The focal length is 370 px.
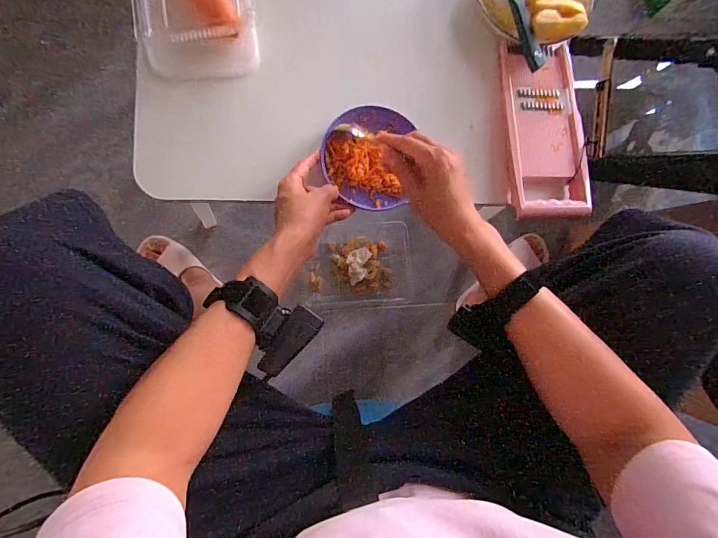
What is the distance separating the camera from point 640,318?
61.0cm

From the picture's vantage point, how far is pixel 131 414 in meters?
0.251

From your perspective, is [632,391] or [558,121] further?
[558,121]

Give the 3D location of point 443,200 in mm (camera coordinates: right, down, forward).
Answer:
(83, -68, 368)

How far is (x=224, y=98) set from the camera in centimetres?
48.7

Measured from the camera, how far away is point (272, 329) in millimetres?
344

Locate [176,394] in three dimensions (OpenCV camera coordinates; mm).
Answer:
(-130, 90, 267)

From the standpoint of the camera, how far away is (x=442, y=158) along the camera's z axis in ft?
1.168

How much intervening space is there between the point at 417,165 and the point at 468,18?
1.026 feet

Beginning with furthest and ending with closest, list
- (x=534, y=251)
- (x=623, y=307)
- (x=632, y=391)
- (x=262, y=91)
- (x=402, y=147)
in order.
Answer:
(x=534, y=251) → (x=623, y=307) → (x=262, y=91) → (x=402, y=147) → (x=632, y=391)

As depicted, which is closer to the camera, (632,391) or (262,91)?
(632,391)

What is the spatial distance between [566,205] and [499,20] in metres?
0.274

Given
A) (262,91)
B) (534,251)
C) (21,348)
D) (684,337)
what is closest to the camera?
(21,348)

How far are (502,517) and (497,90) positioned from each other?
501mm

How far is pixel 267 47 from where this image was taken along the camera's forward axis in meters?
0.495

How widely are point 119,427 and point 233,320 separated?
0.345 feet

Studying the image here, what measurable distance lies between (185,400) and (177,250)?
48.7 centimetres

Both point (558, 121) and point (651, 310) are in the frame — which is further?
point (651, 310)

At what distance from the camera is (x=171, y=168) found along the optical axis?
469 millimetres

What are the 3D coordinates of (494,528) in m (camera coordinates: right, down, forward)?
(0.087, 0.167, 0.240)

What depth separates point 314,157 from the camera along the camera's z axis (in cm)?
46.0

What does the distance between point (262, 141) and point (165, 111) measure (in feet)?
0.393

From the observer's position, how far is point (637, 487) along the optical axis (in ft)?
0.828
